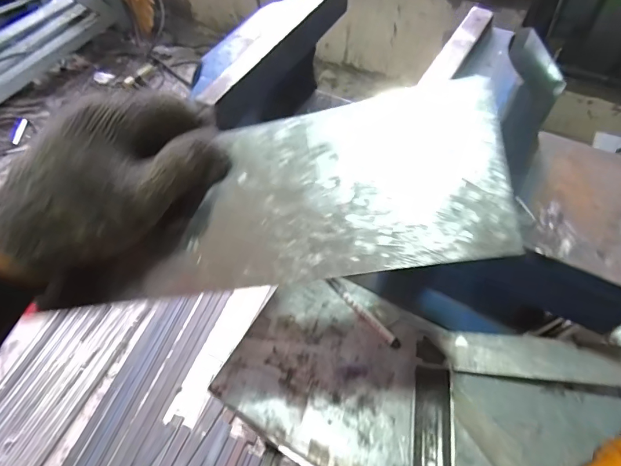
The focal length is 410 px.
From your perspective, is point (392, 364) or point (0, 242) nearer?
point (0, 242)

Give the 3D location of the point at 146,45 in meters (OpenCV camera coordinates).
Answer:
(-0.692, -0.794, 1.724)

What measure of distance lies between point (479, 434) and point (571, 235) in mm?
239

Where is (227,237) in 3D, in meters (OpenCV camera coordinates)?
(-0.052, 0.003, 0.256)

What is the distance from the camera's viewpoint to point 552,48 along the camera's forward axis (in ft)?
4.095

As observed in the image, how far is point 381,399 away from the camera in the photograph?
1.550 feet

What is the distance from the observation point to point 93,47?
170.0 centimetres

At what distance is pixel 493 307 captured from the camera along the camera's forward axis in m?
0.502

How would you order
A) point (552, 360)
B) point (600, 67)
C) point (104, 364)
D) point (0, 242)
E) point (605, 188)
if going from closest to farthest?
point (0, 242) → point (605, 188) → point (552, 360) → point (104, 364) → point (600, 67)

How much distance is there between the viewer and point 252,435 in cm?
93.6

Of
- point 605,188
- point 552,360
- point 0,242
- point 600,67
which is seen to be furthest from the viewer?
point 600,67

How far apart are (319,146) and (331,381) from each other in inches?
12.95

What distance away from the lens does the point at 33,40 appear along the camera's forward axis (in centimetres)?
150.7

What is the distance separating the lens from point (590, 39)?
119.0cm

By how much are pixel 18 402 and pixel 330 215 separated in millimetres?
1114

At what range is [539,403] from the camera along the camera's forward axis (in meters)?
0.456

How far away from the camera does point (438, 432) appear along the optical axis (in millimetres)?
437

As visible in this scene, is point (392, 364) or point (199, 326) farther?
point (199, 326)

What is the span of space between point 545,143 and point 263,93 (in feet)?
0.978

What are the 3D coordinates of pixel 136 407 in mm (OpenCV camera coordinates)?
(-422, 424, 989)

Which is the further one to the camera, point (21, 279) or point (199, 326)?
point (199, 326)

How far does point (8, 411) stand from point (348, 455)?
3.100 feet

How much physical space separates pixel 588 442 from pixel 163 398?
88.3 cm
